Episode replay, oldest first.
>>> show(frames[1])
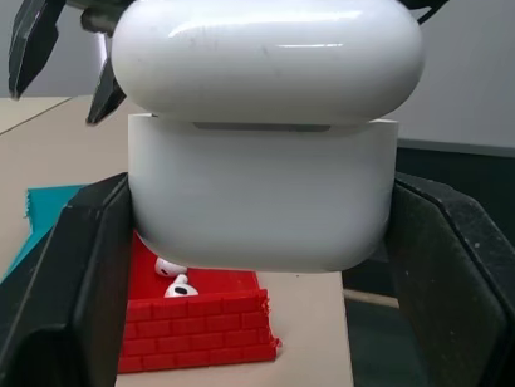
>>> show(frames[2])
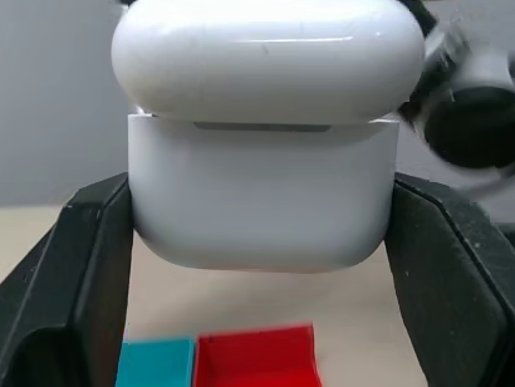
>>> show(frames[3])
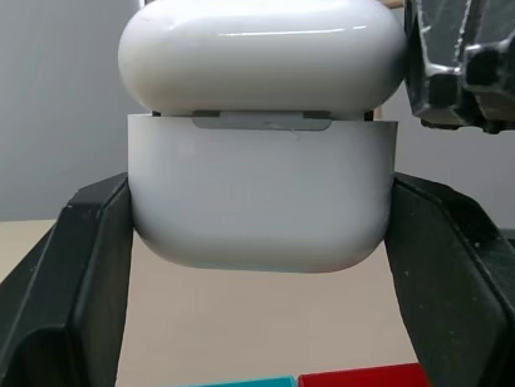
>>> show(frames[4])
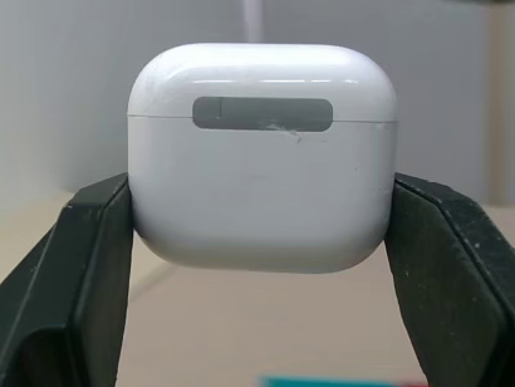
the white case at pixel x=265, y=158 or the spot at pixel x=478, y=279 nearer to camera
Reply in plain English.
I'd say the spot at pixel x=478, y=279.
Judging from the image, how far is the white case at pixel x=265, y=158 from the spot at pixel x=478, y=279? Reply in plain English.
That's roughly 3.8 cm.
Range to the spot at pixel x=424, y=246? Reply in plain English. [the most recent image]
That's 8.2 cm.
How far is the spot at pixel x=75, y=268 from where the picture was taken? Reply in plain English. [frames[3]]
Estimated at 6.5 cm.
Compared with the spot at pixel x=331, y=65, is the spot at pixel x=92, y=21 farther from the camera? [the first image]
Yes.
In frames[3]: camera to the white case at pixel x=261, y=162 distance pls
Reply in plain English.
It's about 8.7 cm away.
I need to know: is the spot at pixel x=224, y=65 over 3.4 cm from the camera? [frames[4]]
Yes.
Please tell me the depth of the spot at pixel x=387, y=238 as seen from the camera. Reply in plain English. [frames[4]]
That's 9.7 cm.
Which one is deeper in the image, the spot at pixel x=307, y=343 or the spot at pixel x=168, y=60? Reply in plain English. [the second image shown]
The spot at pixel x=307, y=343 is farther.
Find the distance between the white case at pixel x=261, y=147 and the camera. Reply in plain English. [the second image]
Approximately 8.6 cm.
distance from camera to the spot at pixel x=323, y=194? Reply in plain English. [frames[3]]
I'd estimate 8.9 cm.
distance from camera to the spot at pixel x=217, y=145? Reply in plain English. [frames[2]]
About 8.6 cm from the camera.
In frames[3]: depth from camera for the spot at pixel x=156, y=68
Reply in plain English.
Roughly 7.8 cm.
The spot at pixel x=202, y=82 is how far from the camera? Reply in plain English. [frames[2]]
7.5 cm, roughly.
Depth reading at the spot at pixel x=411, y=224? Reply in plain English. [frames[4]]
Depth: 8.8 cm.
